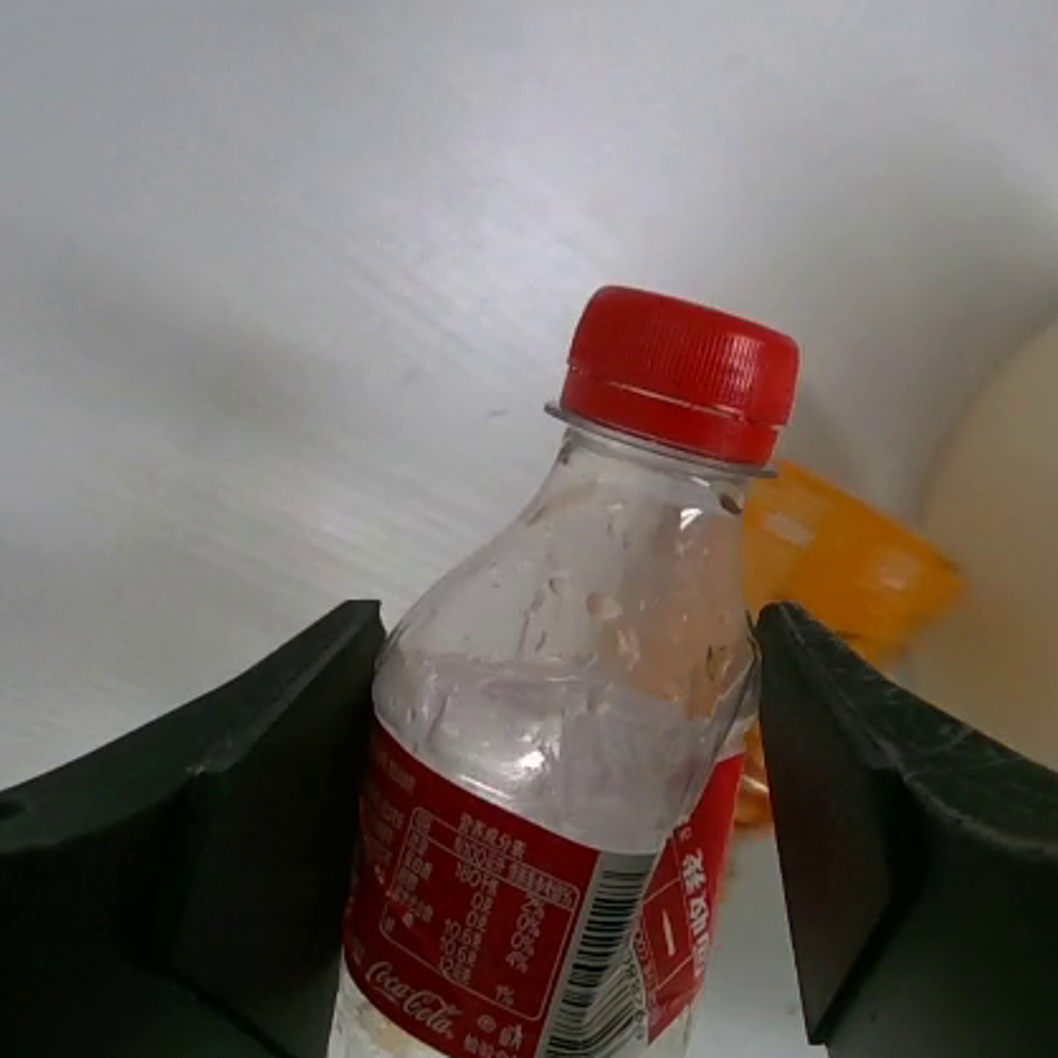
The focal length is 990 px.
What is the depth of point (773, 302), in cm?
27.4
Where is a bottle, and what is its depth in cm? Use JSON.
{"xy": [565, 689], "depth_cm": 11.6}
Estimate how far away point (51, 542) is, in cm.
20.6
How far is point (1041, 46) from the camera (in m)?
0.30
